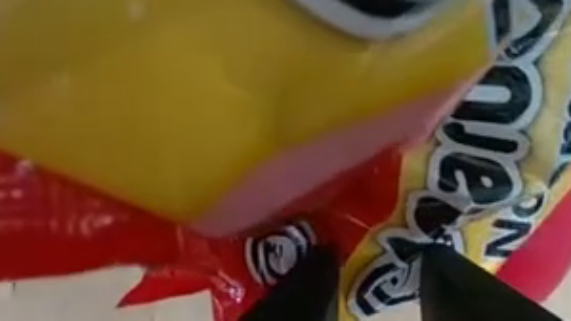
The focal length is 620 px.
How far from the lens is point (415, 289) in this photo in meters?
0.11

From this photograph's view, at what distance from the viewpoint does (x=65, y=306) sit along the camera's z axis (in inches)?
6.61

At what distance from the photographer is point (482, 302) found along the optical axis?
0.08m

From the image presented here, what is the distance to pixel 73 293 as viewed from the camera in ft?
0.55

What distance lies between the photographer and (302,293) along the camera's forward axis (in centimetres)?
8.3

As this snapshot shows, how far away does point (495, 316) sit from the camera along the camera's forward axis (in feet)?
0.25
